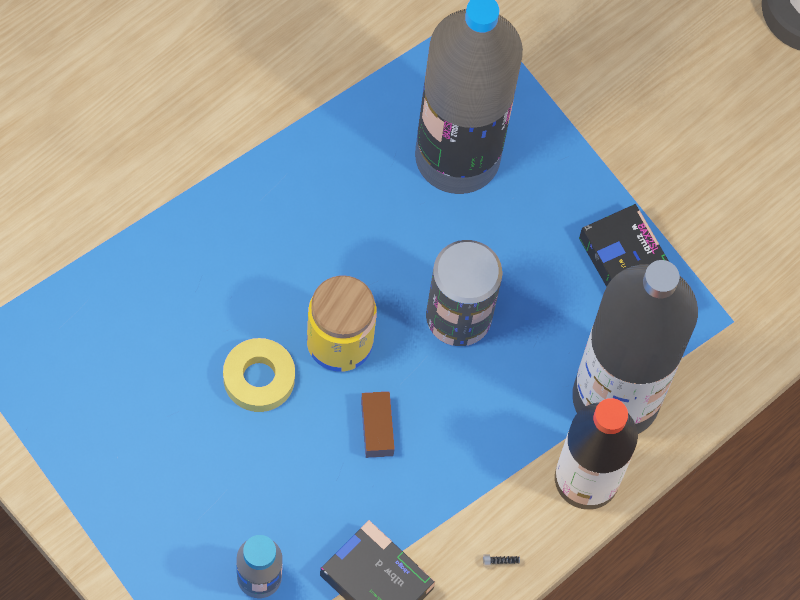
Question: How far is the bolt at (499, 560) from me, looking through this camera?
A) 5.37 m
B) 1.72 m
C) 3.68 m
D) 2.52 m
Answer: D

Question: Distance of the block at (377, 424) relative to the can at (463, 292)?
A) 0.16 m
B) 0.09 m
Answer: A

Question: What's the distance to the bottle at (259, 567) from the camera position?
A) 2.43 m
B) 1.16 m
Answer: A

